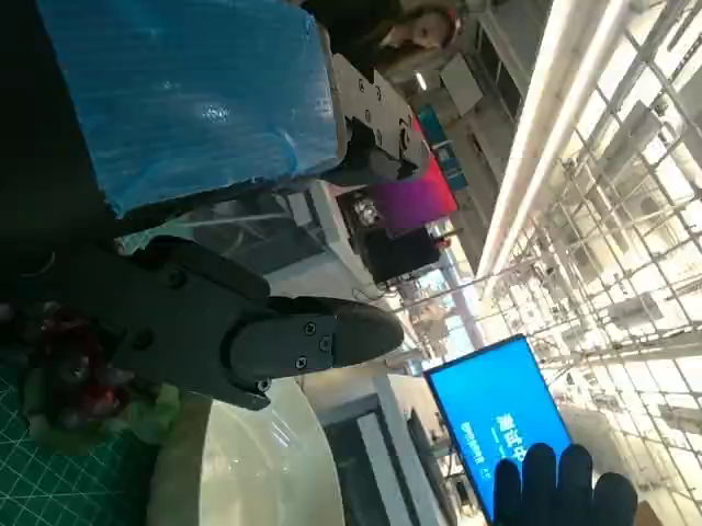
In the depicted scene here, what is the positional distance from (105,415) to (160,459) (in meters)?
0.049

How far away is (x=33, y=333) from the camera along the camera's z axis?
0.209 m

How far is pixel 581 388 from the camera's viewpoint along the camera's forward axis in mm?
5333

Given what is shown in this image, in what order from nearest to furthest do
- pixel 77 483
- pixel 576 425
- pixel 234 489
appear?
1. pixel 77 483
2. pixel 234 489
3. pixel 576 425

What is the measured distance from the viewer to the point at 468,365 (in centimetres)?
143.7

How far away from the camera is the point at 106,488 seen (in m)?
0.231

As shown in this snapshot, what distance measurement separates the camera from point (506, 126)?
503.1cm

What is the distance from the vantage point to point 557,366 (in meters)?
5.380

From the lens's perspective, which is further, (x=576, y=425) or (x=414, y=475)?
(x=576, y=425)

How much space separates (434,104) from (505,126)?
87.6cm

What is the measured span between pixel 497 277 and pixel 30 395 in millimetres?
5705

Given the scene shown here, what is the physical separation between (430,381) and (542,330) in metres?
4.474

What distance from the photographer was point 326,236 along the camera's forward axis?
5.522ft

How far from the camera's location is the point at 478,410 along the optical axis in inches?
54.96

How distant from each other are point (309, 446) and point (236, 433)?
0.310 ft

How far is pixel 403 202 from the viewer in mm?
2086

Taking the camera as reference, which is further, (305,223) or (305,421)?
(305,223)

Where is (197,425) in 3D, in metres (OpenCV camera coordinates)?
(-0.090, 0.095, 0.255)

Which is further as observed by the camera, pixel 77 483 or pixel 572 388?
pixel 572 388

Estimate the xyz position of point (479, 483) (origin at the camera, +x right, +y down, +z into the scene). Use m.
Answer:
(0.410, 0.687, 1.345)

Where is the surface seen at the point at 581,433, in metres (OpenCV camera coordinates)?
(2.849, 2.057, 5.226)

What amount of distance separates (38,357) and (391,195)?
6.441 feet

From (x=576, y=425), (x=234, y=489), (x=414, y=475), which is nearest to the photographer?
(x=234, y=489)
